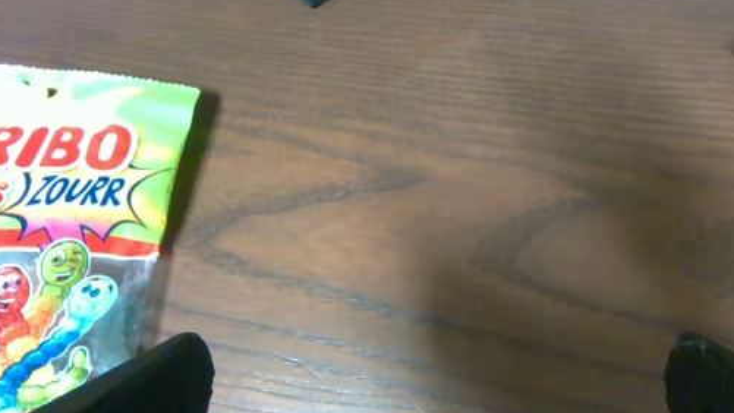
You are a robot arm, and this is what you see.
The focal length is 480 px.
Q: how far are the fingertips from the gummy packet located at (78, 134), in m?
0.208 m
